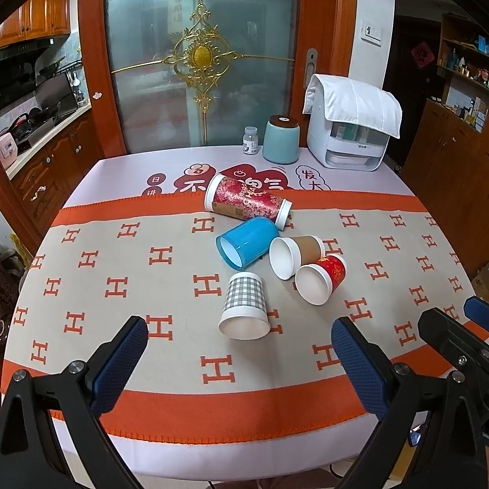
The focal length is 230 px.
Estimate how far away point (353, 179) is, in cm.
65.2
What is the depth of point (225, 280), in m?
0.414
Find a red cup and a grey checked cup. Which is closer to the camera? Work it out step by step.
Red cup: pixel (320, 277), depth ≈ 35.4 cm
Grey checked cup: pixel (246, 301), depth ≈ 31.7 cm
Compare the depths: 31.7 < 35.4
Closer to the camera: grey checked cup
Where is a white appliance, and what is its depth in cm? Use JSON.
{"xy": [349, 120], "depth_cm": 51.6}
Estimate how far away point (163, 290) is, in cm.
39.8
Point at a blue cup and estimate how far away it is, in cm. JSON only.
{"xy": [245, 242], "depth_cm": 39.6}
